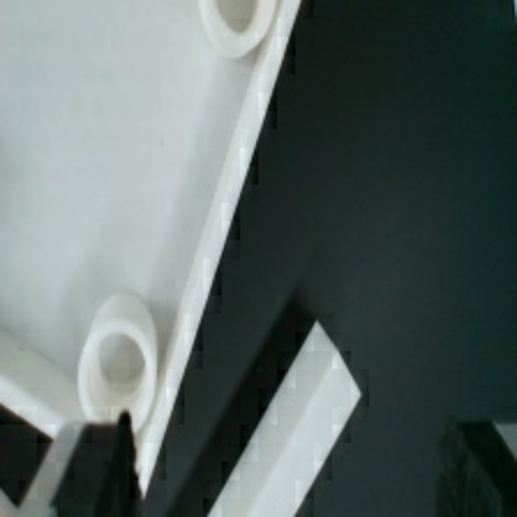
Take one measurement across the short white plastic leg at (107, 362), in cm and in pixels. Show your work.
Real size ≈ 3.4 cm
Opposite edges: (81, 362), (155, 362)
Apparent size = 155 − 81 = 74 px
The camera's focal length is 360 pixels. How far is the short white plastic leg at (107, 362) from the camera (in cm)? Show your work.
Distance from the camera = focal length × real size ÷ apparent size = 360 × 3.4 ÷ 74 = 16.5 cm
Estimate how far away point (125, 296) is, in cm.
18.3
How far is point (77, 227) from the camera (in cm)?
17.7
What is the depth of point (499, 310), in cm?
24.4
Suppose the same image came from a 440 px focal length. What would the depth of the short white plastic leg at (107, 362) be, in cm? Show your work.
Distance from the camera = focal length × real size ÷ apparent size = 440 × 3.4 ÷ 74 = 20.2 cm
